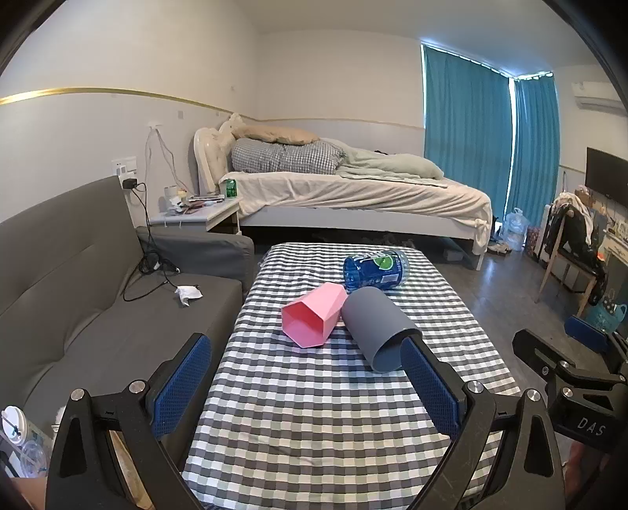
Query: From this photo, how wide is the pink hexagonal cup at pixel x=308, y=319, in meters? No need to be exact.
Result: For the pink hexagonal cup at pixel x=308, y=319, the width is 0.06m.
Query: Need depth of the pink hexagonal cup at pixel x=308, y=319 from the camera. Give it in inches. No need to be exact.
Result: The z-distance from the camera to the pink hexagonal cup at pixel x=308, y=319 is 11in.
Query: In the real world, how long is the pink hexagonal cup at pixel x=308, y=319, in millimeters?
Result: The length of the pink hexagonal cup at pixel x=308, y=319 is about 88mm.
